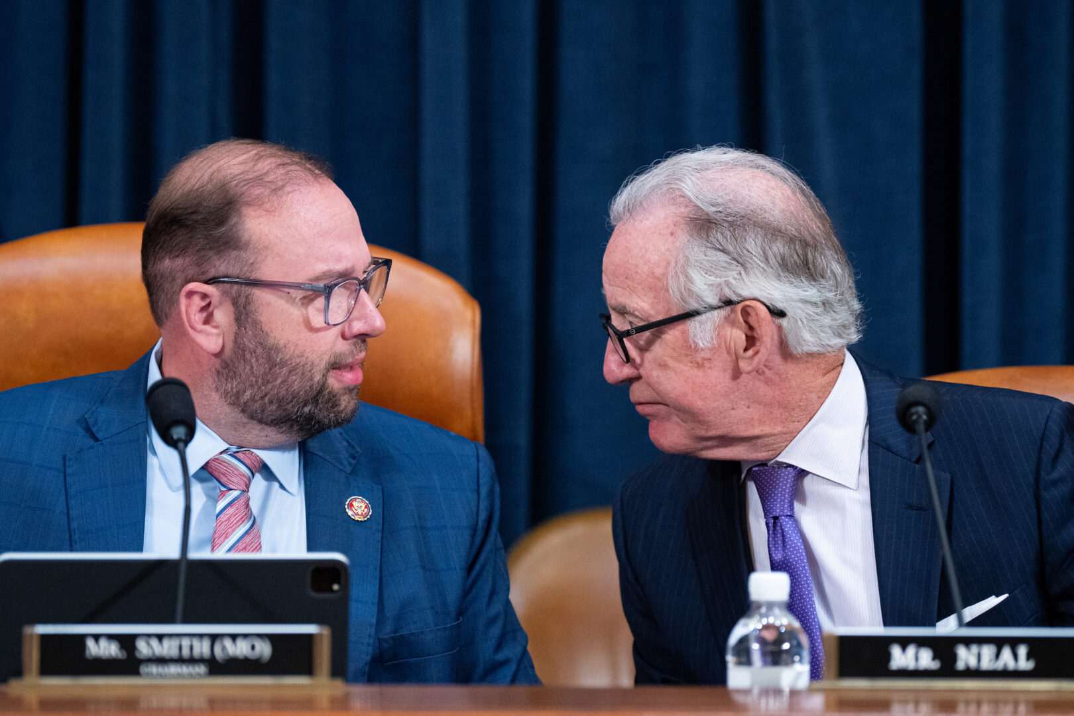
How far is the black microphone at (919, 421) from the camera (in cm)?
482.8
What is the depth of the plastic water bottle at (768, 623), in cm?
479.7
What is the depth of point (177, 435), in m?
4.807
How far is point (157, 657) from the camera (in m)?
4.712
